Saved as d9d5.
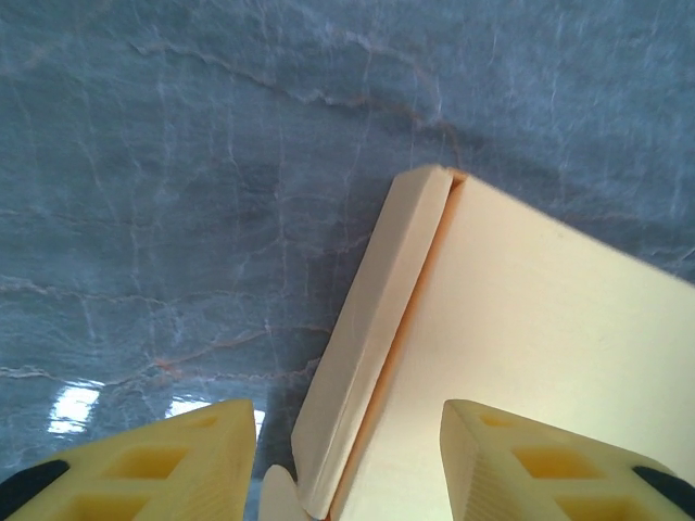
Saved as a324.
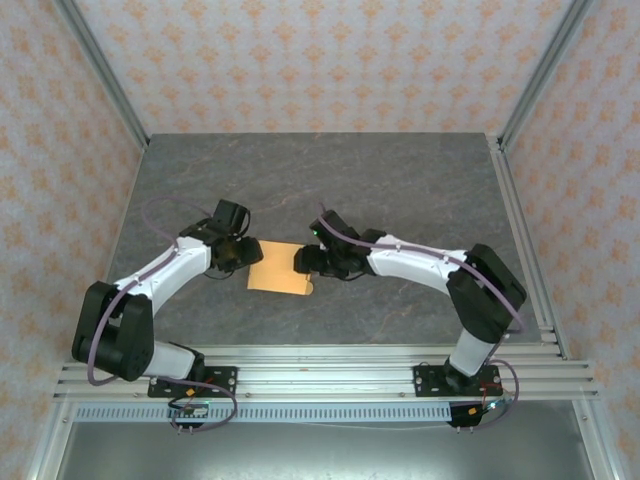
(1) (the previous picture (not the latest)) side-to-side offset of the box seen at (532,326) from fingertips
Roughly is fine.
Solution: right 51 millimeters
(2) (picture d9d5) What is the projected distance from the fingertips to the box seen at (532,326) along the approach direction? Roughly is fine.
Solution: 30 millimeters
